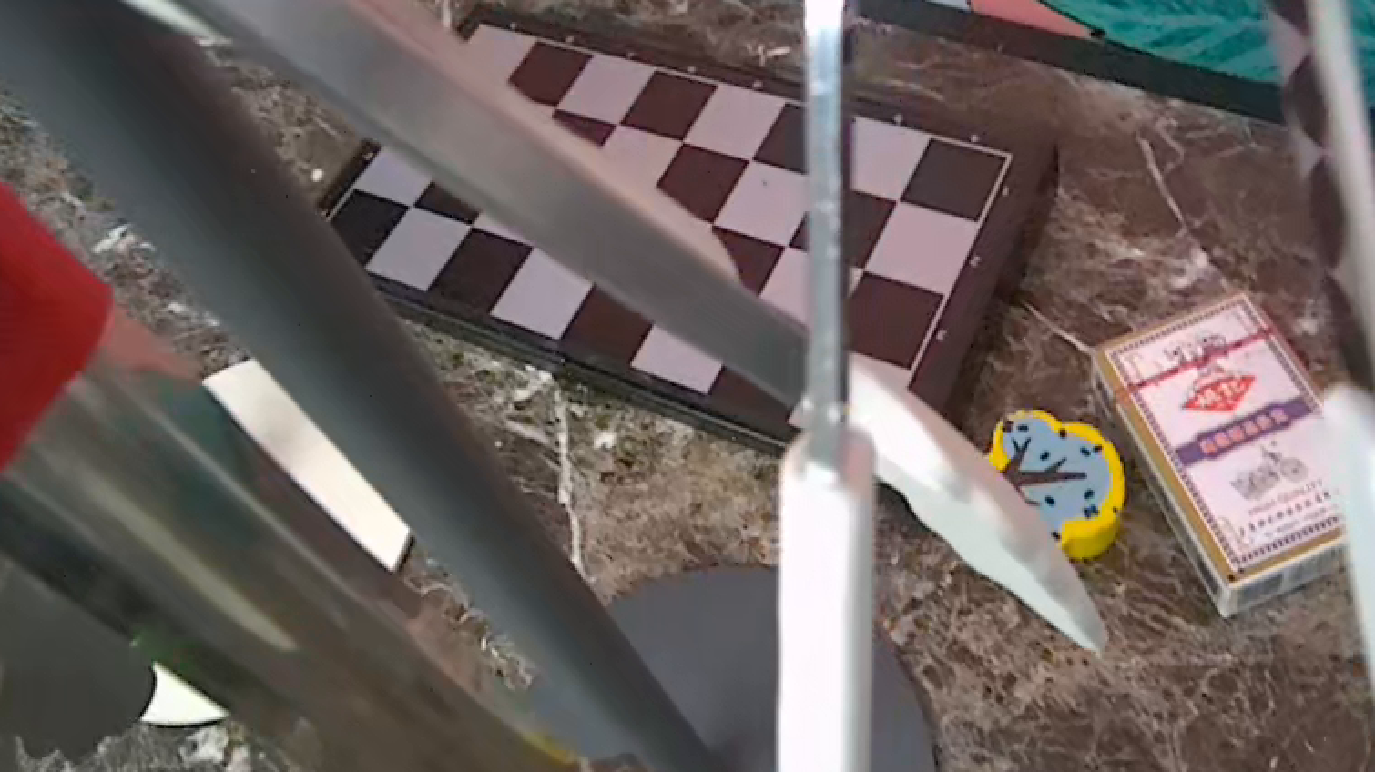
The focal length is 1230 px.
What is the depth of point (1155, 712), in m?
0.367
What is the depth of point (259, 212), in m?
0.159
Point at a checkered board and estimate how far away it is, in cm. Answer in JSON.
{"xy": [698, 130], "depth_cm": 49.8}
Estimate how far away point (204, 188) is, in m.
0.152
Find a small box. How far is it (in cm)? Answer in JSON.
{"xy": [1208, 388], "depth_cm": 40.5}
